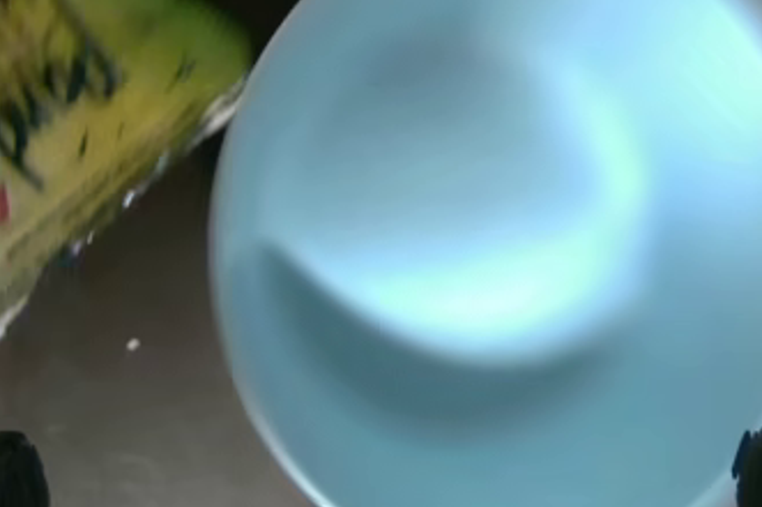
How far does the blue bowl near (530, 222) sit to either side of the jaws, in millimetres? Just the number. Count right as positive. +35
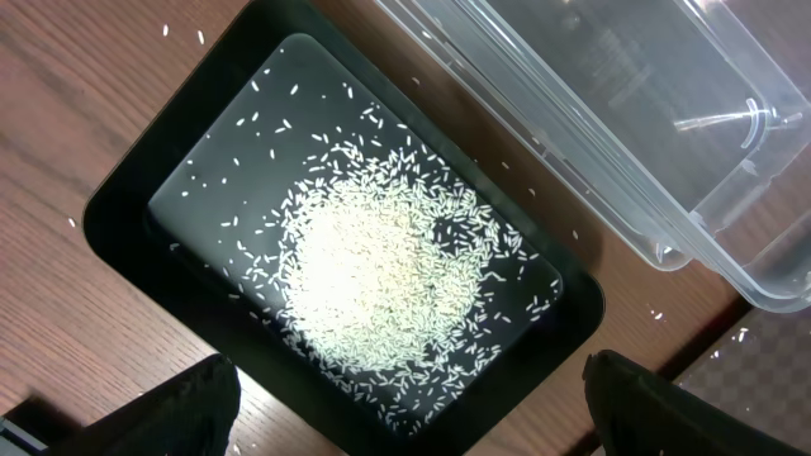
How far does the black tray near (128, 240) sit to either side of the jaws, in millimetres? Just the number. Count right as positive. -177
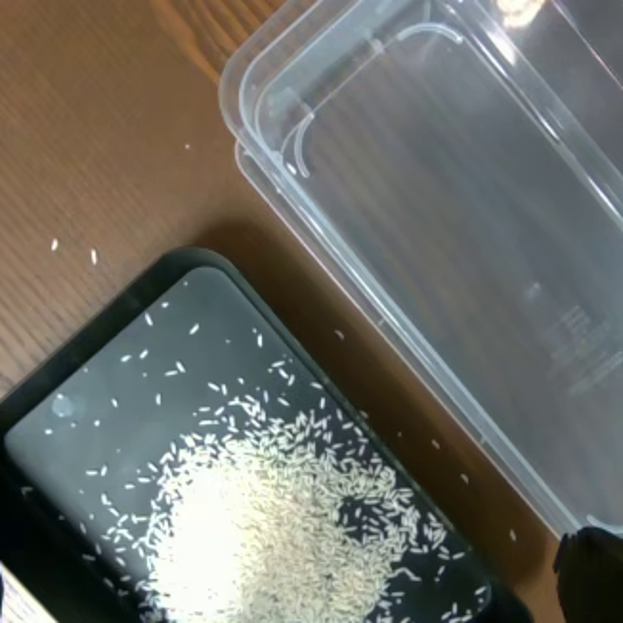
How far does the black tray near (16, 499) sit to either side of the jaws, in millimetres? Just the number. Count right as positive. -143
